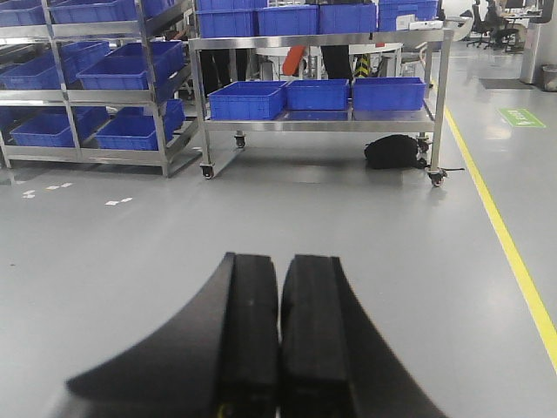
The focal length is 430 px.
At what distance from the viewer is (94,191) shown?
2.62 metres

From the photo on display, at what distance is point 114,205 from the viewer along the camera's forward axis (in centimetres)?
240.7

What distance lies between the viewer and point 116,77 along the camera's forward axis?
2605 mm

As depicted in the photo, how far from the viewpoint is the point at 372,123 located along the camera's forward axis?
94.23 inches

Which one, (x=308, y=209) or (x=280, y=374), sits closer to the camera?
(x=280, y=374)

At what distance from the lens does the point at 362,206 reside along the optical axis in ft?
7.37

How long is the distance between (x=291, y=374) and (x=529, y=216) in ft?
7.72

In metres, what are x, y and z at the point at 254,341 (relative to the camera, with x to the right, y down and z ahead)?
(-0.003, 0.029, 0.082)

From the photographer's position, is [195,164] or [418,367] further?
[195,164]

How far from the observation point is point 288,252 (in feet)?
6.11

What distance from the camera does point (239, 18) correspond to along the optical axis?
2401mm

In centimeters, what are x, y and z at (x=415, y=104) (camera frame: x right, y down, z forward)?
(88.8, -51.6, 263.0)

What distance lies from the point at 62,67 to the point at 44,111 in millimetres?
640

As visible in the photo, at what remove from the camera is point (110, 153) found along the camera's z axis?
2.81m

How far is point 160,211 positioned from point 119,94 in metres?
0.85

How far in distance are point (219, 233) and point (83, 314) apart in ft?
2.28

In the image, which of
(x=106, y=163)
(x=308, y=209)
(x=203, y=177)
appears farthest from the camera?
(x=106, y=163)

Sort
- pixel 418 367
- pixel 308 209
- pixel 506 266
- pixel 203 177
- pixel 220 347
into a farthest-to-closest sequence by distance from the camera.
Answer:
pixel 203 177 > pixel 308 209 > pixel 506 266 > pixel 418 367 > pixel 220 347

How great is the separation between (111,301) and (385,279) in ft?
3.38

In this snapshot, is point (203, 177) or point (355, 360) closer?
point (355, 360)

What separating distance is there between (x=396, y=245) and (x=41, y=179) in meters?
2.28

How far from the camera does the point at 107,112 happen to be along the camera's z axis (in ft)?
11.04

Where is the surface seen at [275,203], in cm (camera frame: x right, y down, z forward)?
(3.2, 7.5, 233.0)
